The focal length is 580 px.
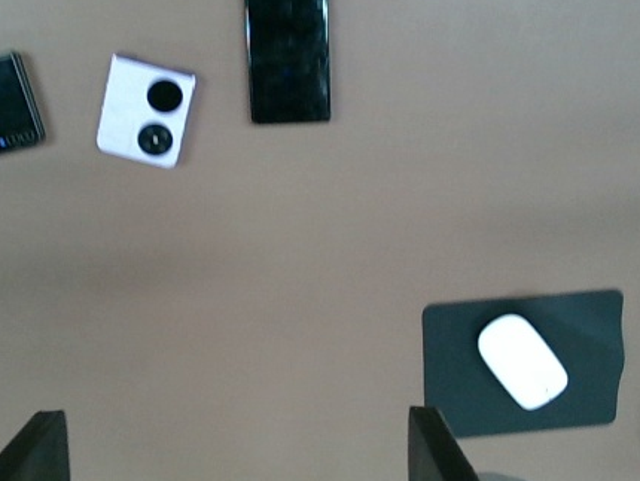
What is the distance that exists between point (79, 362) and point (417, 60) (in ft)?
1.458

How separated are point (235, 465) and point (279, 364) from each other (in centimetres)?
13.2

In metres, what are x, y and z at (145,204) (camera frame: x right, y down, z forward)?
(-0.166, -0.034, 0.535)

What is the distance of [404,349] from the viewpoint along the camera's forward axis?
1.996 ft

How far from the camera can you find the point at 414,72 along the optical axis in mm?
520

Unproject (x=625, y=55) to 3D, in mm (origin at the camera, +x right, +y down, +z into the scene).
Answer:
(277, -168, 532)

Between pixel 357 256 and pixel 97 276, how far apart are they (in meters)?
0.256

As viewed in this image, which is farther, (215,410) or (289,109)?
(215,410)

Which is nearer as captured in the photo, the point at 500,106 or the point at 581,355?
the point at 500,106

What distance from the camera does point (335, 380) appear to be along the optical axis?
613mm

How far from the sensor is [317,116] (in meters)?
0.520

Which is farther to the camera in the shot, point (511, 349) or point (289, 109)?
point (511, 349)

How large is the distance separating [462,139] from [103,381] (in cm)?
43.2

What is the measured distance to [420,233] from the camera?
56.9 centimetres

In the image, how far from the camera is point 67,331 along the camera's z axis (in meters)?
0.569

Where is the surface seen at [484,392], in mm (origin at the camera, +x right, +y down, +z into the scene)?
(171, 158, 630)

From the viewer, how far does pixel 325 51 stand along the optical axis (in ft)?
1.642

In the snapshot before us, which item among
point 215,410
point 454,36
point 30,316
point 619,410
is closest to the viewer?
point 454,36

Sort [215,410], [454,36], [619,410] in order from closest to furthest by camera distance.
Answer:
[454,36] < [215,410] < [619,410]

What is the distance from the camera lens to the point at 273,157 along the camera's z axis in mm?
533

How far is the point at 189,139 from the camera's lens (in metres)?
0.521

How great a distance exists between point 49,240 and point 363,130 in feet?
1.040

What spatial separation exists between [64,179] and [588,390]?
22.74 inches
